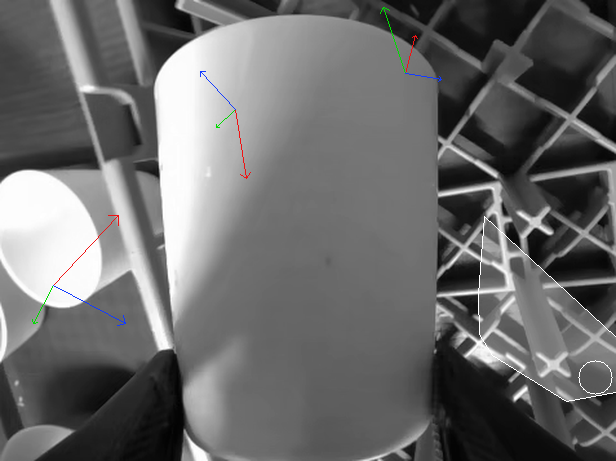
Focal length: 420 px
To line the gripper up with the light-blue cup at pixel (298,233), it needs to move 0.2 cm to the left.
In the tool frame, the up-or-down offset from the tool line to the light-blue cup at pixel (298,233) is 4.0 cm up.
